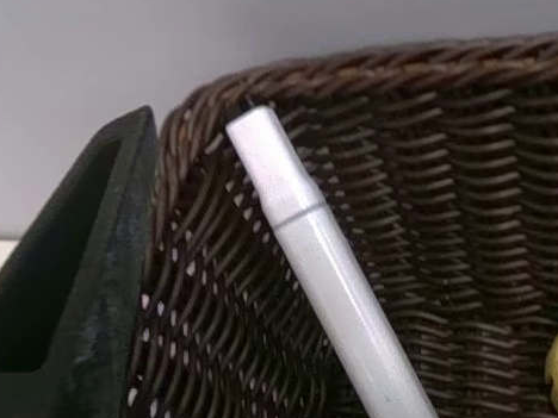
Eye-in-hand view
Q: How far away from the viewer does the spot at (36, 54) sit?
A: approx. 26.3 centimeters
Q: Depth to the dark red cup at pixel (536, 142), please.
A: The camera can't see the dark red cup from here.
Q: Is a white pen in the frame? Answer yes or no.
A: yes
